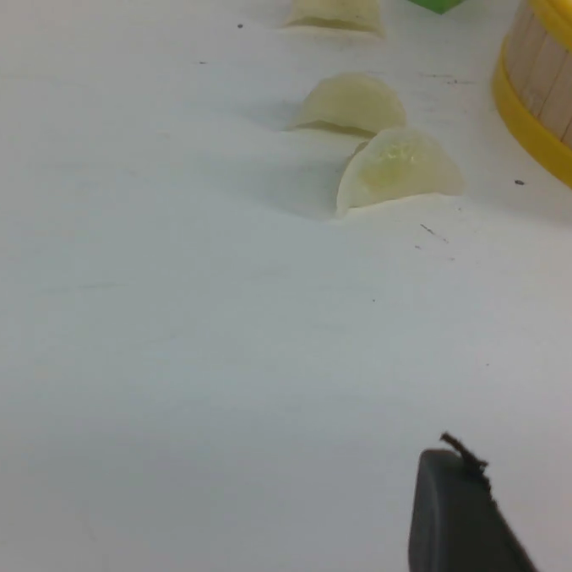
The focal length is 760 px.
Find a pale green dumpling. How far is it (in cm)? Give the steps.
Pixel: (400, 167)
Edge pixels: (389, 129), (400, 198)
Size in pixels = sqrt((400 - 389)^2 + (198 - 129)^2) = 70 px
Real size ≈ 3.1 cm
Depth = focal length * real size / size in pixels = 760 * 3.1 / 70 = 33.7 cm
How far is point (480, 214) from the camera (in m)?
0.346
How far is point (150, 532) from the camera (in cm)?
22.6
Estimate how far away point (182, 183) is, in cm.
34.4
